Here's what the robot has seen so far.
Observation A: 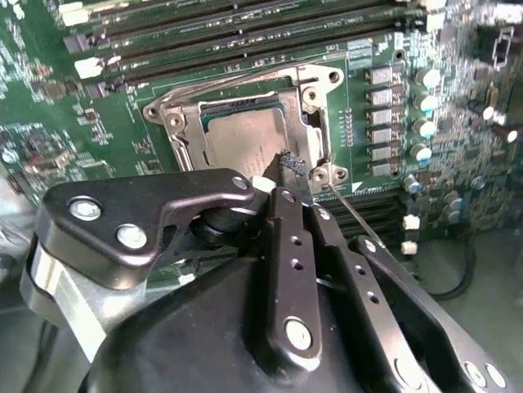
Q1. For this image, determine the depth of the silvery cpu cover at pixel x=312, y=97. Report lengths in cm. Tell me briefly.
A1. About 16.0 cm from the camera.

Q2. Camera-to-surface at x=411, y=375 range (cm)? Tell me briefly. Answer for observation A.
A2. Depth: 6.5 cm.

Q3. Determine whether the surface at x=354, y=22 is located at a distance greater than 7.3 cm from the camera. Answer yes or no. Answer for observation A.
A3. Yes

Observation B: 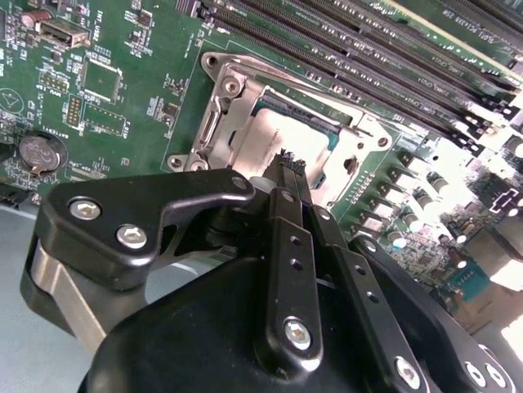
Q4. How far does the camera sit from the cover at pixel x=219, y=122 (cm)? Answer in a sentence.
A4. That's 15.7 cm.

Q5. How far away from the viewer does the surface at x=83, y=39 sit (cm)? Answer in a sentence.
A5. The camera is 14.0 cm from the surface at x=83, y=39.

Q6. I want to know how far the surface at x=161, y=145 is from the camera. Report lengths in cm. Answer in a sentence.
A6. The surface at x=161, y=145 sits about 17.0 cm away.

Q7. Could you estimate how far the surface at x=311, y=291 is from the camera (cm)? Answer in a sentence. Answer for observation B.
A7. It's about 7.7 cm away.

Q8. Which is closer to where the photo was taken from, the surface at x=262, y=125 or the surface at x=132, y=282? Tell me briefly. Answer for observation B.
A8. The surface at x=132, y=282.

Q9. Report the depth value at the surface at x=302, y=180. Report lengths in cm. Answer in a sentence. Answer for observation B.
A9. It's 14.9 cm away.

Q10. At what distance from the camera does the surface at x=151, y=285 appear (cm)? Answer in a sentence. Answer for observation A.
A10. I'd estimate 23.3 cm.

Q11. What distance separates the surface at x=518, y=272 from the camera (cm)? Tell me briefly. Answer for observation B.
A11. Somewhere near 17.7 cm.

